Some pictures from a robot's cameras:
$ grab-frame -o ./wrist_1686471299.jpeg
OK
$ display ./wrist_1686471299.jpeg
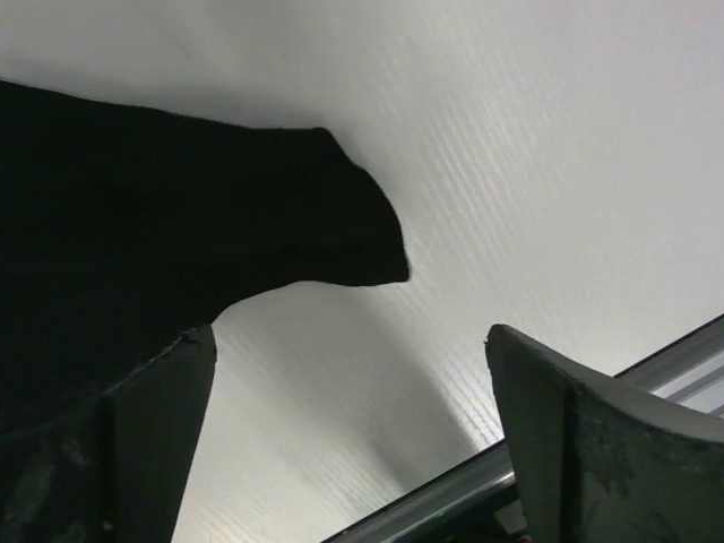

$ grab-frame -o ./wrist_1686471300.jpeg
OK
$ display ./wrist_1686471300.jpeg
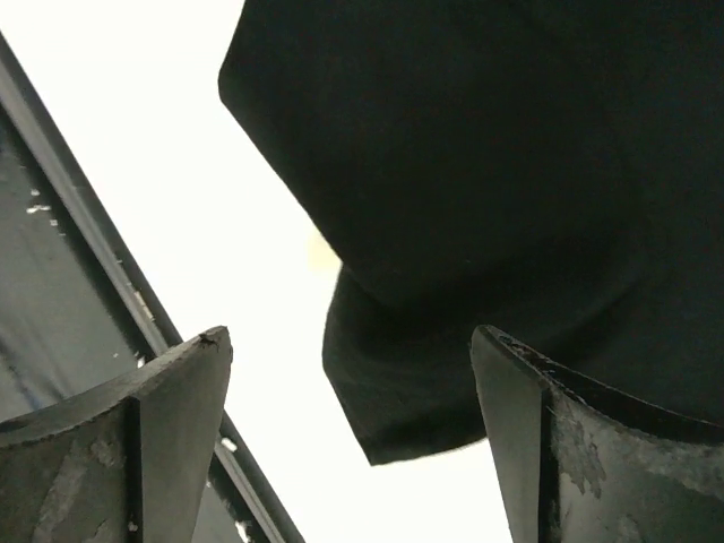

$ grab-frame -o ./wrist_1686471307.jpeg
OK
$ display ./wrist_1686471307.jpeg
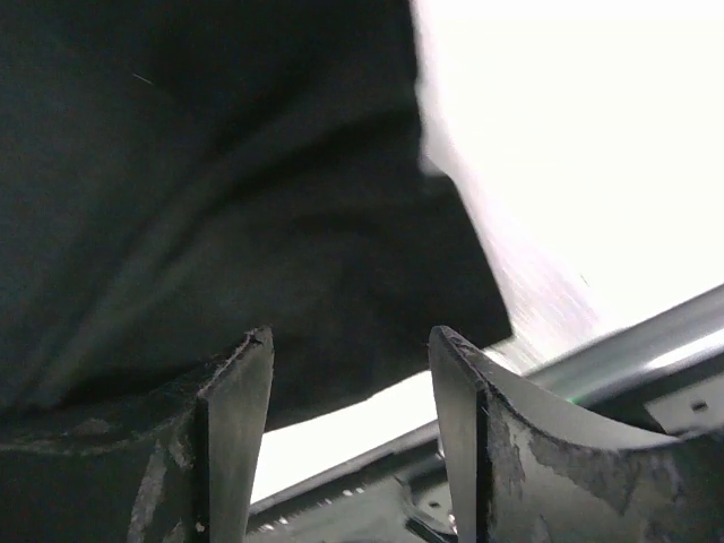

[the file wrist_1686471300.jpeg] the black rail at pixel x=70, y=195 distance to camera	8 inches.
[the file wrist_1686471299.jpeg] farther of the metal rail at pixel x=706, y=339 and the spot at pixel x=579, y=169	The metal rail at pixel x=706, y=339.
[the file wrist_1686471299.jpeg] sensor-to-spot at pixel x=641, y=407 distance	3 inches.
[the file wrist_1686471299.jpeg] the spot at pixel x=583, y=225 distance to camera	9 inches.
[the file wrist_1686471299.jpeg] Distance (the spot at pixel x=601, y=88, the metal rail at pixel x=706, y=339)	6 inches.
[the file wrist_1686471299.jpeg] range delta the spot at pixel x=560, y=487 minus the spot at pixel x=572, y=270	-6 inches.
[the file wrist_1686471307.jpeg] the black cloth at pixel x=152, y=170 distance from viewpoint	7 inches.
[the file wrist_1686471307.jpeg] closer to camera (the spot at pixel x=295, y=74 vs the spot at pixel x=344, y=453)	The spot at pixel x=295, y=74.
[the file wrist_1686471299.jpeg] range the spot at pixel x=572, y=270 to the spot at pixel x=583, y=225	1 inch.
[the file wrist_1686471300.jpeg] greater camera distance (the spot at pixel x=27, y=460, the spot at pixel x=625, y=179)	The spot at pixel x=625, y=179.
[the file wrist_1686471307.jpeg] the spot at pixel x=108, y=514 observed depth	2 inches.
